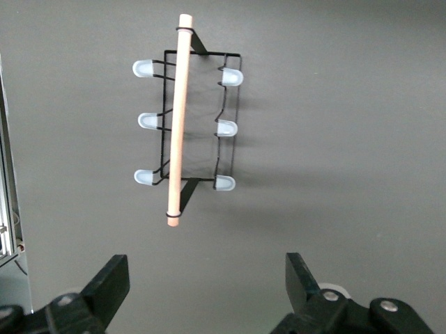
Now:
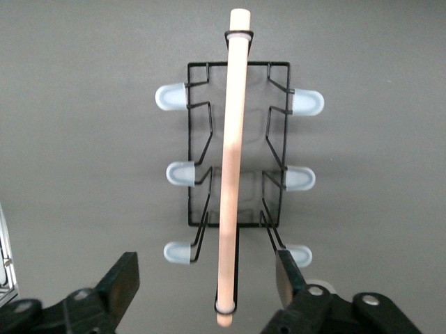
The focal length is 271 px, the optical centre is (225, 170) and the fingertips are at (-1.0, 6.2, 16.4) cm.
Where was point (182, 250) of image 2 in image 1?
[147, 175]
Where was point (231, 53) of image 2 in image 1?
[179, 43]
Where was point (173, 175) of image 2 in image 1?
[143, 122]
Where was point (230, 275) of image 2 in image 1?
[176, 188]
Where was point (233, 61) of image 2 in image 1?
[179, 48]
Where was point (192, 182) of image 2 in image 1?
[155, 127]
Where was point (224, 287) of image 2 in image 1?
[172, 198]
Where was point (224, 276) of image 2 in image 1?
[173, 190]
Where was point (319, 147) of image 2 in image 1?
[263, 121]
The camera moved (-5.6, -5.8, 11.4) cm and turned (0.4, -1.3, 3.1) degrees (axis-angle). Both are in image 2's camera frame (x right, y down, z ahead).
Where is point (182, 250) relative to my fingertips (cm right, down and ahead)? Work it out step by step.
Match in image 1: (147, 175)
Lens distortion: small
Without the rotation = (147, 175) rotated by (-0.4, 1.3, -3.1) degrees = (154, 181)
Shift in y = 181 − 250 = -69 px
Pixels from centre = 181 − 170 = 11 px
Depth = (focal length × move down − pixels from centre × move ahead) ÷ shift = (271 × (-5.8) − 11 × 11.4) ÷ (-69) = (-1571.8 − 125.4) ÷ (-69) = -1697.2 ÷ (-69) = 24.6 cm
Right of the camera ≈ -3.8 cm
Down from the camera ≈ 7.4 cm
Offset = (right, down, depth) − fingertips = (-3.8, 7.4, 24.6) − (-1.0, 6.2, 16.4) = (-2.8, 1.2, 8.2) cm
Between the fingers? no
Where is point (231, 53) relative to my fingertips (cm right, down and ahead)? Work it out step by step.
Match in image 1: (179, 43)
Lens distortion: small
Without the rotation = (179, 43) rotated by (-0.4, 1.3, -3.1) degrees = (179, 48)
Shift in x = 179 − 231 = -52 px
Pixels from centre = 179 − 225 = -46 px
Depth = (focal length × move right − pixels from centre × move ahead) ÷ shift = (271 × (-5.6) − (-46) × 11.4) ÷ (-52) = (-1517.6 − (-524.4)) ÷ (-52) = -993.2 ÷ (-52) = 19.1 cm
Right of the camera = (x − centre x) × depth ÷ focal length = (231 − 225) × 19.1 ÷ 271 = 0.4 cm
Down from the camera = (y − centre y) × depth ÷ focal length = (53 − 170) × 19.1 ÷ 271 = -8.2 cm
Offset = (right, down, depth) − fingertips = (0.4, -8.2, 19.1) − (-1.0, 6.2, 16.4) = (1.4, -14.4, 2.7) cm
Between the fingers? no
